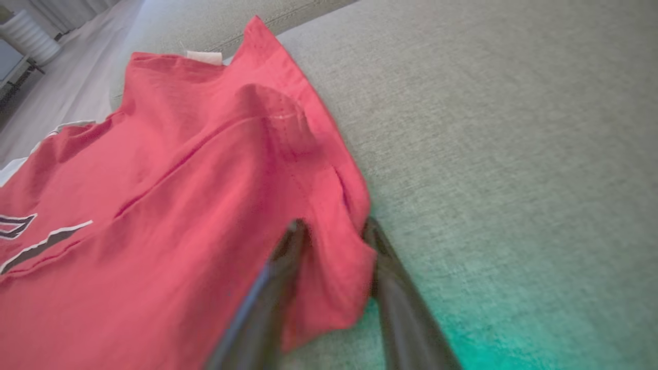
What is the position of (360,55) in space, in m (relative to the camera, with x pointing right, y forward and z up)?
(0.020, 0.159, 0.095)

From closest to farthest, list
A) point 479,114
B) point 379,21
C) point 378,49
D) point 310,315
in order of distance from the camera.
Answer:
point 310,315 → point 479,114 → point 378,49 → point 379,21

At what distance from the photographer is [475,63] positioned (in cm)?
12.8

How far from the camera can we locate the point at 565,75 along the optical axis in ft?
0.363

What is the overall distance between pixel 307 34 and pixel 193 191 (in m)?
0.171

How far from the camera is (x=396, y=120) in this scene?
0.122 meters

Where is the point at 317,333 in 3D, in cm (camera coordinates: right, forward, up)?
(-0.4, 8.9, -4.5)

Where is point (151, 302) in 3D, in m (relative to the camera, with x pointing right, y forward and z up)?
(-0.072, 0.100, -0.039)

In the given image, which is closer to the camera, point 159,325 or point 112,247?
point 159,325

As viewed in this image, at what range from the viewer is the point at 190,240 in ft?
0.350

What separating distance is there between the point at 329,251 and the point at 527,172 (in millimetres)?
80

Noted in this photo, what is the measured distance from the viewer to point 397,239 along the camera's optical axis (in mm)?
93

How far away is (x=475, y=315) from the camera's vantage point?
0.076 metres

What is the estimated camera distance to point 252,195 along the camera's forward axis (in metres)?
0.105

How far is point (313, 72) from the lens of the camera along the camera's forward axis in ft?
0.534

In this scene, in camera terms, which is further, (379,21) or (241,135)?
(379,21)

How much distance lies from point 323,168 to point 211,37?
355 mm

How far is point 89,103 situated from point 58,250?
1.708 m

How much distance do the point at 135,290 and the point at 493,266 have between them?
0.142 meters

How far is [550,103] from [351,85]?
0.095 metres

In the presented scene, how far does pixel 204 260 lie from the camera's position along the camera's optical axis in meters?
0.097

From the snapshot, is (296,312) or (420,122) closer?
(296,312)

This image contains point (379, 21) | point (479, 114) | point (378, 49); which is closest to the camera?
point (479, 114)
